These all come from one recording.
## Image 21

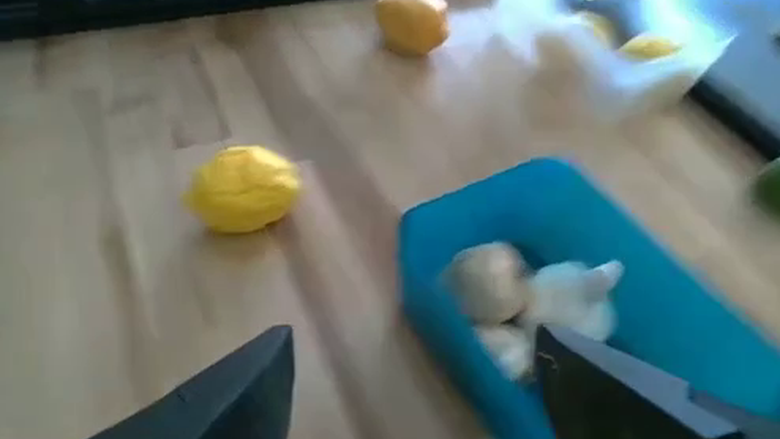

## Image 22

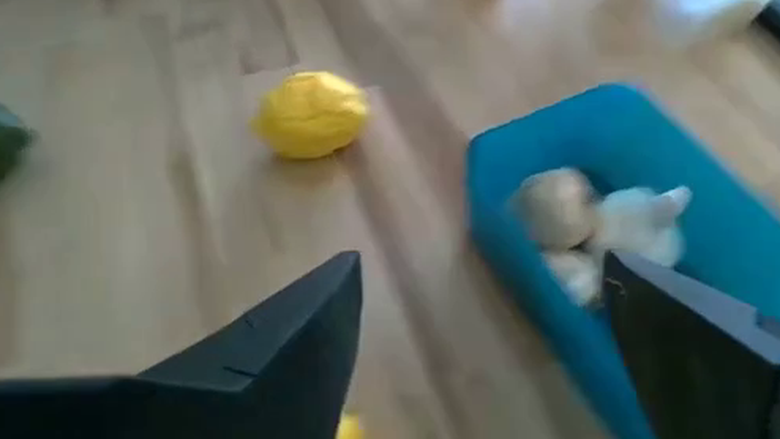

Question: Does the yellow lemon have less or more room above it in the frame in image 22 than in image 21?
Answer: Less.

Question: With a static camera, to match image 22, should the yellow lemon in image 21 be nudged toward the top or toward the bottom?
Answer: Toward the top.

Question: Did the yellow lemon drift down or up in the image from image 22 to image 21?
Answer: Down.

